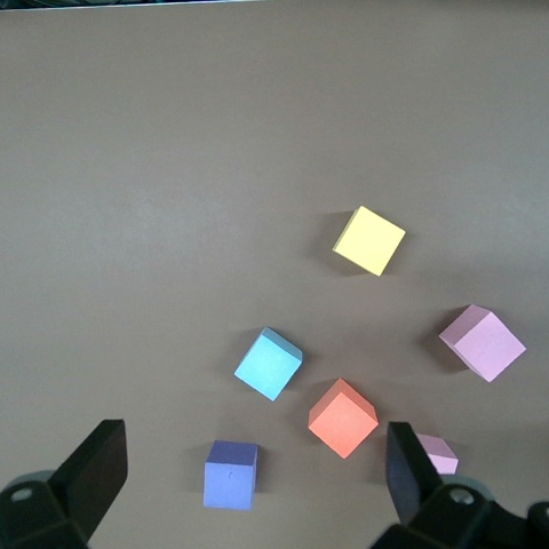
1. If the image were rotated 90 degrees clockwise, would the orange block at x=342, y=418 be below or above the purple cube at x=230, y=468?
Below.
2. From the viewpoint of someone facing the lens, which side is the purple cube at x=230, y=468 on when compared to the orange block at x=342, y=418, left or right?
Right.
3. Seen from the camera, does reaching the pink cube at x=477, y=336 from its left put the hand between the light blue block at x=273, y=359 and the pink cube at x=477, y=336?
Yes.
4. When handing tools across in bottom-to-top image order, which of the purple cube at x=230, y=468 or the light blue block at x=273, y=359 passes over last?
The light blue block.
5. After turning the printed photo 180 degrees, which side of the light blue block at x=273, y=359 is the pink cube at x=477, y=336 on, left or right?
Left.
